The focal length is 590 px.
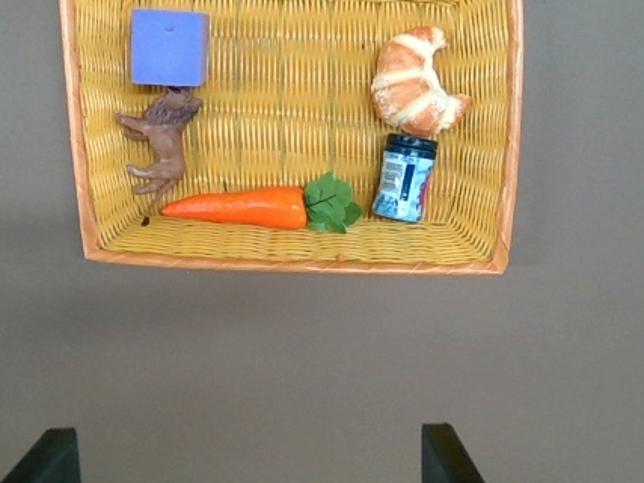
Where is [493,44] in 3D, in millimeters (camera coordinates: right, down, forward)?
(153, -176, 522)

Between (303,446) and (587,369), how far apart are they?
0.31m

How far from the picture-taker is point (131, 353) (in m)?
0.61

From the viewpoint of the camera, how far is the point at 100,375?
0.62m

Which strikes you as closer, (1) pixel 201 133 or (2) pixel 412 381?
(1) pixel 201 133

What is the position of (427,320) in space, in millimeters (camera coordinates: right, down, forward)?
(109, 82, 617)

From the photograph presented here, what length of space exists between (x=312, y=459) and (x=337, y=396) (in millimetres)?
80

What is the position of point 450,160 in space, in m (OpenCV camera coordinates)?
(0.125, -0.079, 0.576)

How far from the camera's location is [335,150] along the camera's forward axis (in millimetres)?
572

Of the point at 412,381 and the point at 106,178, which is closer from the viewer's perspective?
the point at 106,178

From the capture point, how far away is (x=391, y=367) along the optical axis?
62.7 cm

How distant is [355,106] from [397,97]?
55 mm

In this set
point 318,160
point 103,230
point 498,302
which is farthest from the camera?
point 498,302

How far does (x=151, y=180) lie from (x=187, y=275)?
10.6 centimetres

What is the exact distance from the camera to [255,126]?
22.21 inches

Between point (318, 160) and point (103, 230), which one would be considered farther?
point (318, 160)

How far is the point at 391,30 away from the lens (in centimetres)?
54.8

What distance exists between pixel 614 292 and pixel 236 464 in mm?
441

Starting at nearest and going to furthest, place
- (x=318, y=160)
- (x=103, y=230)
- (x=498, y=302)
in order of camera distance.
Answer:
1. (x=103, y=230)
2. (x=318, y=160)
3. (x=498, y=302)

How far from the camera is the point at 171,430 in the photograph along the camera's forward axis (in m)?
0.63

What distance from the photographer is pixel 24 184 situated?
0.57 meters

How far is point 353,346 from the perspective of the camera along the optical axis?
24.42 inches

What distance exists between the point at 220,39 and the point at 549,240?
0.38 m
